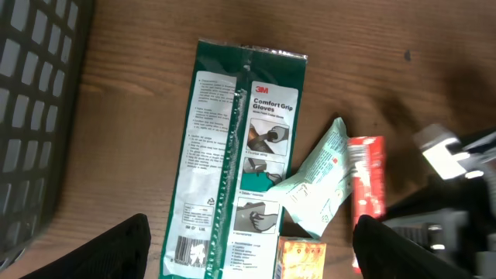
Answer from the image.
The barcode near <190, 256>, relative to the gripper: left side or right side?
left

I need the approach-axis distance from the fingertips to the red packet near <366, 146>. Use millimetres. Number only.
178

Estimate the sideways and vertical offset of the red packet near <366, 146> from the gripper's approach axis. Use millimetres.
right by 130, down by 58

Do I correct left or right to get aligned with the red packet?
right

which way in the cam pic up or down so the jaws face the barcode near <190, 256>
down

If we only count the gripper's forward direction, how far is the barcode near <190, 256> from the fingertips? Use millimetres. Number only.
122

